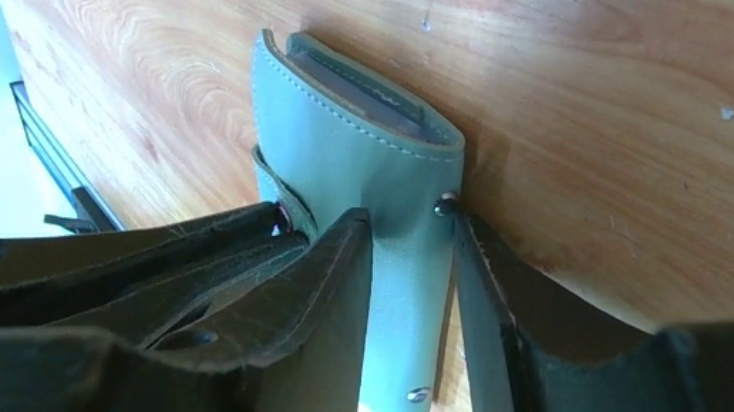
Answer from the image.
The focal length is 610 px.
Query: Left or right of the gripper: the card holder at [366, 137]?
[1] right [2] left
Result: [2] left
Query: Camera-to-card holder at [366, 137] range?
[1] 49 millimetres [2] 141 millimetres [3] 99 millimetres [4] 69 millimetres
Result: [2] 141 millimetres
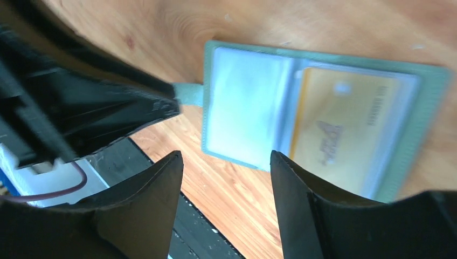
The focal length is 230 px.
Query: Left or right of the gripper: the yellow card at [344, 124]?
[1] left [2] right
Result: [2] right
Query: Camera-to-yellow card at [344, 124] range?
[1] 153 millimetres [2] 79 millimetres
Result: [1] 153 millimetres
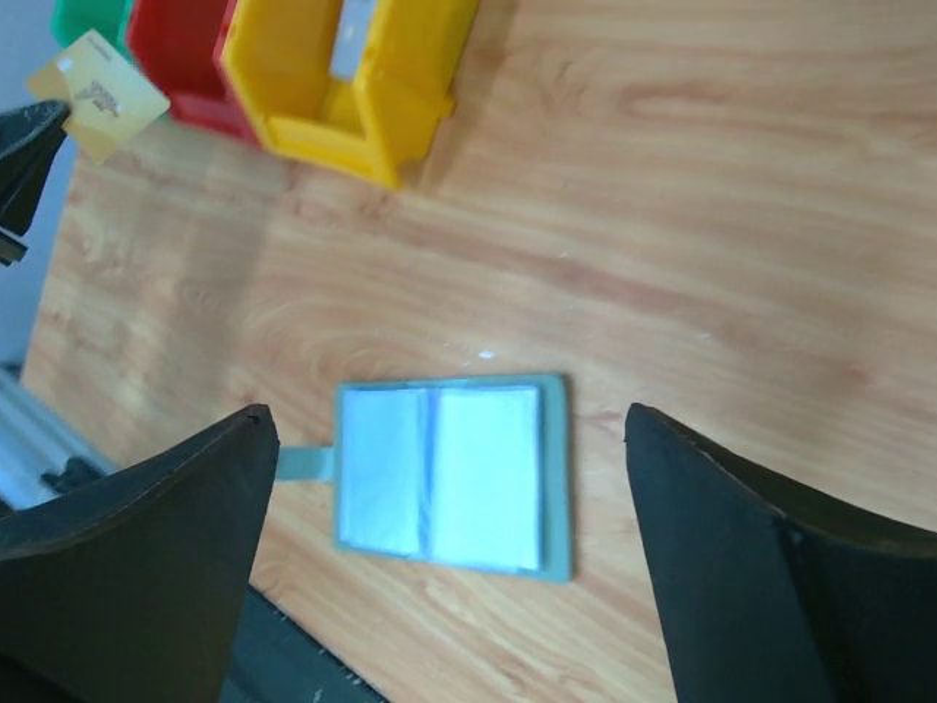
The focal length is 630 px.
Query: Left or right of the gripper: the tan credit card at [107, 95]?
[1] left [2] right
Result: [1] left
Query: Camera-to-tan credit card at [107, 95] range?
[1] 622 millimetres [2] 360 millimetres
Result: [2] 360 millimetres
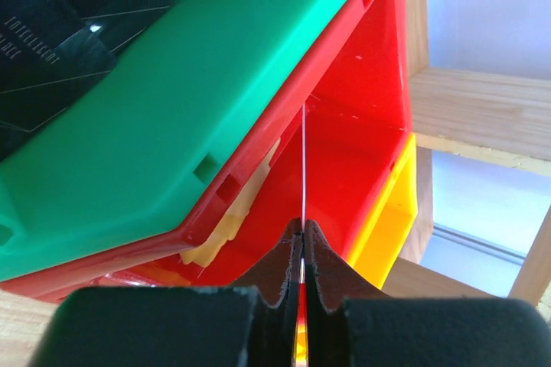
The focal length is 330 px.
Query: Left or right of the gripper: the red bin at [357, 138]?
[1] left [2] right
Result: [2] right
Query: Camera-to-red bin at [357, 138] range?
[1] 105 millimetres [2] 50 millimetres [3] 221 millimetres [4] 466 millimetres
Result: [3] 221 millimetres
